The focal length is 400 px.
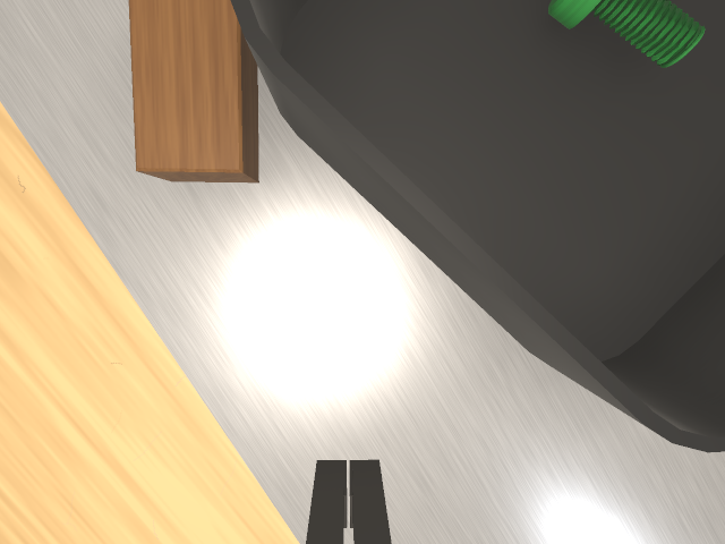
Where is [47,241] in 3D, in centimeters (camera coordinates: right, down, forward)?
(-13.2, -1.3, 16.1)

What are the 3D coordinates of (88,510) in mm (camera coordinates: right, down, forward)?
(-124, 108, 174)

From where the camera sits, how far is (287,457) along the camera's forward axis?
0.583ft

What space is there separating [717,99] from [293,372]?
0.690 feet

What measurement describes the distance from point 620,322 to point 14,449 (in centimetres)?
27.2

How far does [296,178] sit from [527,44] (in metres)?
0.107

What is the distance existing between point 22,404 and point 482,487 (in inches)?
8.20

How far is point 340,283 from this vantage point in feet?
0.561

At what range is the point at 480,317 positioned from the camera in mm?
177

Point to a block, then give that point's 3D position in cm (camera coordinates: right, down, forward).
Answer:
(193, 92), at (-5.6, -5.9, 12.9)

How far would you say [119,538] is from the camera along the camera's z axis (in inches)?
6.95

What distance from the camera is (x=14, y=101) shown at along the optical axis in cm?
15.4

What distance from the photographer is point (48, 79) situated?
6.06 inches

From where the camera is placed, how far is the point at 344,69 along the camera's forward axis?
0.522 feet

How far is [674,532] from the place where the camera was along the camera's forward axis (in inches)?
7.68

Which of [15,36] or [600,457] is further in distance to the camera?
[600,457]
